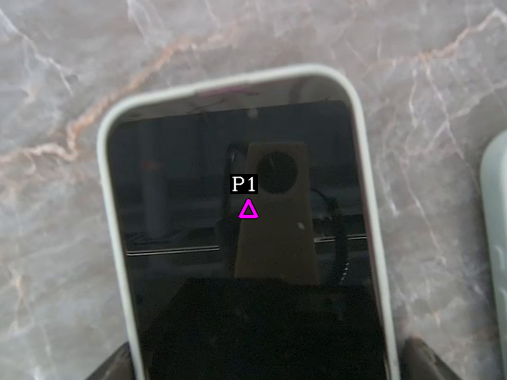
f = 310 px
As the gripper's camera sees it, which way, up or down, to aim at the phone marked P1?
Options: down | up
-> up
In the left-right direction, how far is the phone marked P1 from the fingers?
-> Left: 5 millimetres.
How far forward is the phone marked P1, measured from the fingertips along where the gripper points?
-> 15 millimetres.
